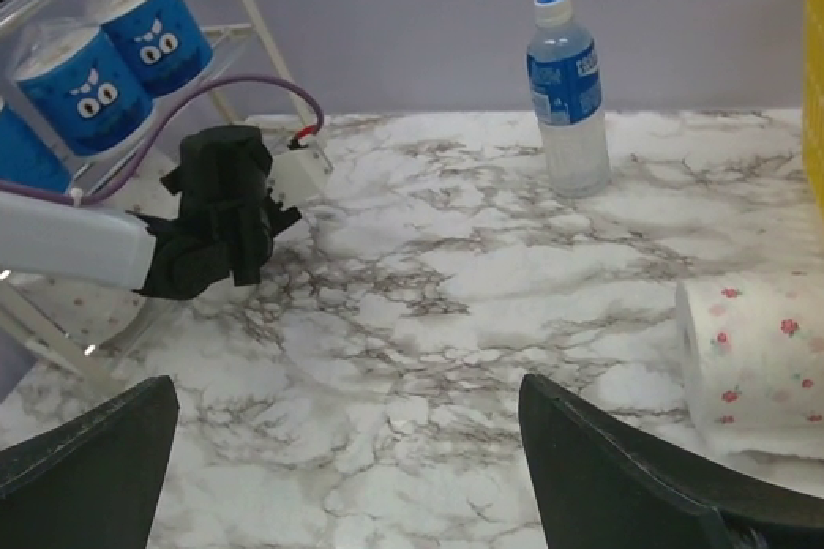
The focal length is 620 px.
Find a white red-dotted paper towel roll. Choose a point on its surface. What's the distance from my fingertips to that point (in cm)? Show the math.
Where the fingertips would meet: pixel (343, 393), depth ≈ 14.9 cm
White red-dotted paper towel roll: pixel (772, 343), depth ≈ 38.2 cm
Forward = object depth - fingertip depth = 38.2 - 14.9 = 23.3 cm
Right of the fingertips ≈ 25.7 cm
Down from the fingertips ≈ 0.0 cm
Straight-line distance = √(forward² + right² + down²) = √(23.3² + 25.7² + 0.0²) = 34.7 cm
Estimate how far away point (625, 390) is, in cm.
50.3
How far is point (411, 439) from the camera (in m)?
0.544
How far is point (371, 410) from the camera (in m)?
0.578
